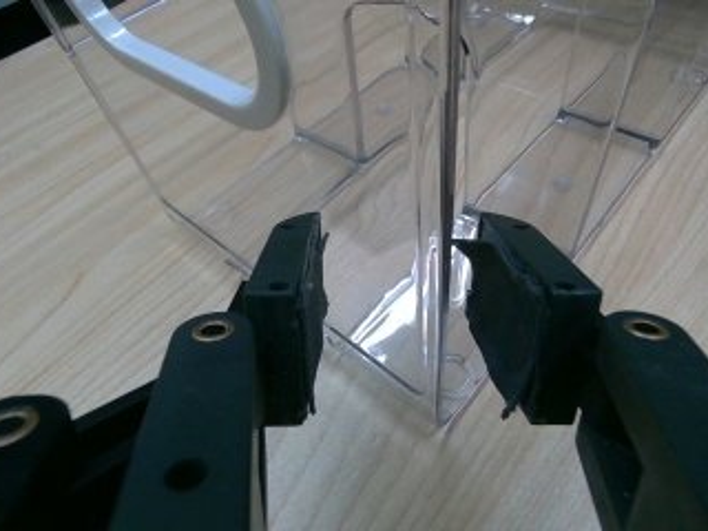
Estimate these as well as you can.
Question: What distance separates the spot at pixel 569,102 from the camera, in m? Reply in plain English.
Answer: Measured from the camera, the spot at pixel 569,102 is 0.235 metres away.

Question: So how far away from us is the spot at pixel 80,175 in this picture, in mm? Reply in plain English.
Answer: In camera coordinates, the spot at pixel 80,175 has a depth of 251 millimetres.

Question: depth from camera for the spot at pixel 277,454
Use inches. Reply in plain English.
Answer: Measured from the camera, the spot at pixel 277,454 is 5.8 inches away.

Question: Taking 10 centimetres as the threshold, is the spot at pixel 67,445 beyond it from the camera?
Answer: No

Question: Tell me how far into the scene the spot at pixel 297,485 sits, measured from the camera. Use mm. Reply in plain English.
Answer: The spot at pixel 297,485 is at a depth of 142 millimetres.

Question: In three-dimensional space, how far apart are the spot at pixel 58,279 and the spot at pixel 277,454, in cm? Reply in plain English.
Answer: The spot at pixel 277,454 lies at a distance from the spot at pixel 58,279 of about 12.9 centimetres.

